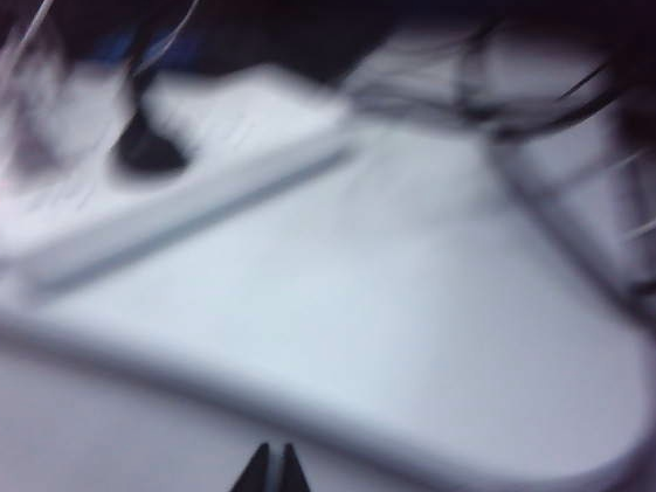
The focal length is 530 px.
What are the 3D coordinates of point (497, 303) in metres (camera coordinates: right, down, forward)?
(0.069, 0.023, 0.216)

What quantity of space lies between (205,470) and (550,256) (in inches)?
6.79

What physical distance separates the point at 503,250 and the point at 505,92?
0.194 metres

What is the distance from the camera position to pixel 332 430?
182mm

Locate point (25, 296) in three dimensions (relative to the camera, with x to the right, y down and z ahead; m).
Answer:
(-0.129, 0.021, 0.227)

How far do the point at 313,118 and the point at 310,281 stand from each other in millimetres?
113

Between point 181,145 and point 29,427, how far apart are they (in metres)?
0.144

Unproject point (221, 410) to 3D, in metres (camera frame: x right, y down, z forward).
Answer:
(-0.047, 0.072, 0.233)

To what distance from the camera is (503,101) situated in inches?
14.93

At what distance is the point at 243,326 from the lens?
8.25 inches

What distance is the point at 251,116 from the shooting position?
295 millimetres

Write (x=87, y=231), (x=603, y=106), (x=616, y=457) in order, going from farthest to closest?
(x=603, y=106), (x=87, y=231), (x=616, y=457)

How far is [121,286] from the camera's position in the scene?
0.228 metres

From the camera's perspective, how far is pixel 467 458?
0.165 meters

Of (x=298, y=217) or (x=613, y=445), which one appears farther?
(x=298, y=217)

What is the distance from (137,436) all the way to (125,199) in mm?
104

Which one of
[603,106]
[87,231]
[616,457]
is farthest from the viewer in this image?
[603,106]

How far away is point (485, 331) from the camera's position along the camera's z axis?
0.205 meters

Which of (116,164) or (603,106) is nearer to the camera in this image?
(116,164)

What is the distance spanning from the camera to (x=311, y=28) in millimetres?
465

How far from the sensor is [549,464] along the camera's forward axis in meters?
0.164

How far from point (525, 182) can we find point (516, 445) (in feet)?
0.528

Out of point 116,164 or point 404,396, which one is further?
point 116,164
